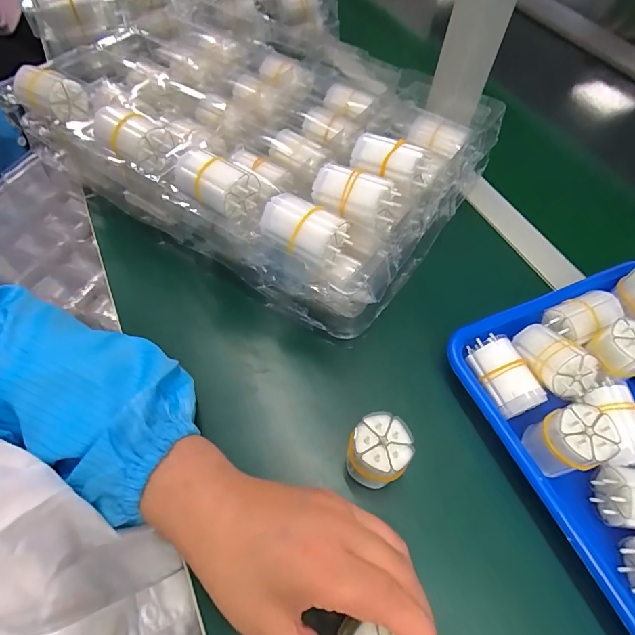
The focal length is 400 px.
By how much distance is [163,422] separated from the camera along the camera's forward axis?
10.35 inches

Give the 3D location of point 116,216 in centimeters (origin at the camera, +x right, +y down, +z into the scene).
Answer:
(-21.1, -10.6, 42.4)

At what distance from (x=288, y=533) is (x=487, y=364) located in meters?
0.204

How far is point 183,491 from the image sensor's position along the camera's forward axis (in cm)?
23.0

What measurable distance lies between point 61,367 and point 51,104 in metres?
0.255

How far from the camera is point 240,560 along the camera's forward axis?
0.669 feet

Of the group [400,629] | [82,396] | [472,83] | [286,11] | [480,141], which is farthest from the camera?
[286,11]

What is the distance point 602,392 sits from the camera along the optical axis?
0.994 feet

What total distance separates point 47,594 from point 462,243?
49.6 centimetres

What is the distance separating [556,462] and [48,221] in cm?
77.6

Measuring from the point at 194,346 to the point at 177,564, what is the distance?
218mm

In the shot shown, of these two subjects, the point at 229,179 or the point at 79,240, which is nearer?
the point at 229,179

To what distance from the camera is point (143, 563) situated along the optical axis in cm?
27.9

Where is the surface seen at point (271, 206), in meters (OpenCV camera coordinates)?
(-0.034, -0.081, 0.294)

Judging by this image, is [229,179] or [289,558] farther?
[229,179]

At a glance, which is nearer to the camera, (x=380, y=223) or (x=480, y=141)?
(x=380, y=223)

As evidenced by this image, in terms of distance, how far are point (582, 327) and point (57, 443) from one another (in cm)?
39.4

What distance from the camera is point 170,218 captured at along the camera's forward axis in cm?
41.1

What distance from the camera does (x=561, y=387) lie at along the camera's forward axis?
11.84 inches

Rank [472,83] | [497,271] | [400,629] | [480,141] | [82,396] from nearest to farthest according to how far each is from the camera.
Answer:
[400,629], [82,396], [480,141], [472,83], [497,271]

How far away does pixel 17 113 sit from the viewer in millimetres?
390

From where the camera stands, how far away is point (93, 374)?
0.264m

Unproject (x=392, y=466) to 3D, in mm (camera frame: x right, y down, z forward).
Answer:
(47, 94, 256)
